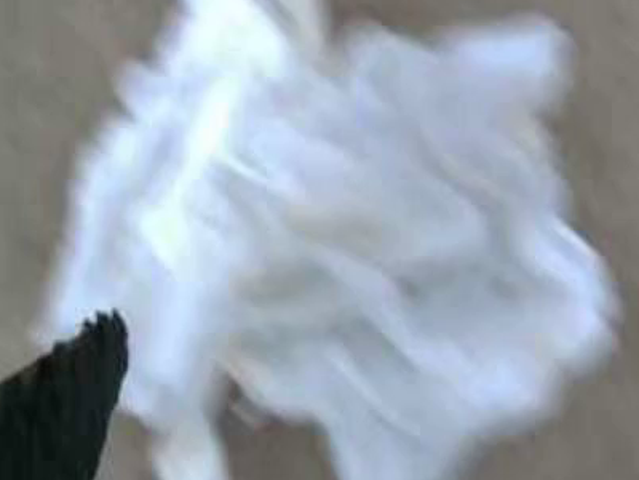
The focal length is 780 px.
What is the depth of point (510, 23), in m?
0.16
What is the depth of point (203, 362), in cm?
16.3
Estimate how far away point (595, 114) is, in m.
0.16
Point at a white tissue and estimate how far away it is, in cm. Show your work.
Position in the image: (320, 223)
Endpoints: (74, 185), (611, 350)
Size in the image = sqrt((611 - 74)^2 + (350 - 185)^2) = 562 px
Actual size: about 11.7 cm
Depth = focal length * actual size / size in the image = 780 * 11.7 / 562 = 16.2 cm
